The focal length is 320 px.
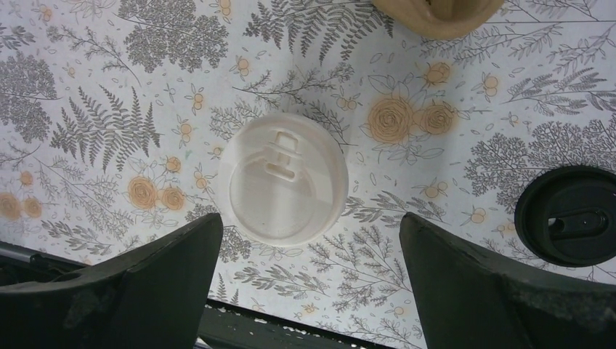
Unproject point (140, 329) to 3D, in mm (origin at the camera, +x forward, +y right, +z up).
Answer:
(81, -44, -39)

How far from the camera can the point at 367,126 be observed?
29.6 cm

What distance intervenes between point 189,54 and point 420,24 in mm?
228

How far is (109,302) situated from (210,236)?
6.7cm

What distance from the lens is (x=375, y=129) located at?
295 mm

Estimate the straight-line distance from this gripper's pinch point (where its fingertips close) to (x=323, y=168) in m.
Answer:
0.046

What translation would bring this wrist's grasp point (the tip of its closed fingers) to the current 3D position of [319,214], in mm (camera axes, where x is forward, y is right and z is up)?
(48, 6, -5)

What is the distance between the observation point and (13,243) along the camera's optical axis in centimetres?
43.1

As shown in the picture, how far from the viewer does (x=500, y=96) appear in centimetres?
26.7

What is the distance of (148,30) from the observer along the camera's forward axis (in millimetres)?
327

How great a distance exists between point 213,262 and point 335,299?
0.229m

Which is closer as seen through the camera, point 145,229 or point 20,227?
point 145,229

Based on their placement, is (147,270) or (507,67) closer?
(147,270)

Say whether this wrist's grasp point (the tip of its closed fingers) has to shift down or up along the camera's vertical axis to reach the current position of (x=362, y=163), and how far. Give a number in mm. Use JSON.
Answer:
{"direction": "up", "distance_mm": 33}

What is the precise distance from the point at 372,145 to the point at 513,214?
0.142 meters

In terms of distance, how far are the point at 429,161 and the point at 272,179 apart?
0.530 feet

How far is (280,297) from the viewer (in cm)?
35.3

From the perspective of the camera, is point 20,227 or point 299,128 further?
point 20,227

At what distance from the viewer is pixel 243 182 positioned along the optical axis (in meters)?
0.206

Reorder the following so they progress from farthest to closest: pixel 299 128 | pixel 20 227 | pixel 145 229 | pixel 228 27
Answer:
pixel 20 227 > pixel 145 229 > pixel 228 27 > pixel 299 128

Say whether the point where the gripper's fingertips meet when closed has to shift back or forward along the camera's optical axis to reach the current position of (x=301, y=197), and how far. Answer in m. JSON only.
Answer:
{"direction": "forward", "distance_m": 0.049}

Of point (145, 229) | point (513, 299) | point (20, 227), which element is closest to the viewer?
point (513, 299)

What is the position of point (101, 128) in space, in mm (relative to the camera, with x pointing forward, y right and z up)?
(363, -245, 58)

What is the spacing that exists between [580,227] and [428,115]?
0.505 ft

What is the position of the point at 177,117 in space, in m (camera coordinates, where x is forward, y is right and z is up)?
(0.339, -0.144, 0.066)

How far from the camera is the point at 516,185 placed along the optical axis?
0.910 ft

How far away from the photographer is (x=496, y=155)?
27.7 centimetres
